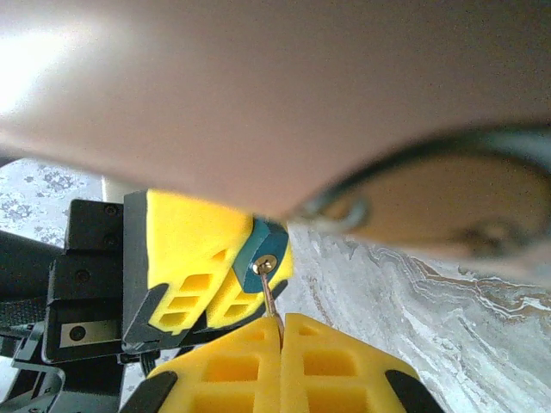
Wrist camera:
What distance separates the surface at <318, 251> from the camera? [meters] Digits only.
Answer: 0.328
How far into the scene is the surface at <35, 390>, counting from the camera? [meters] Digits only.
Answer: 0.222
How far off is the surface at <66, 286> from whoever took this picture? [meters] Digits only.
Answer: 0.140
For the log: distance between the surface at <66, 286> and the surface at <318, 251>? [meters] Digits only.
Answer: 0.229
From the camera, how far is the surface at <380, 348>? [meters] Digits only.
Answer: 0.224
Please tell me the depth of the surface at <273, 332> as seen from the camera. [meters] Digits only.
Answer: 0.080
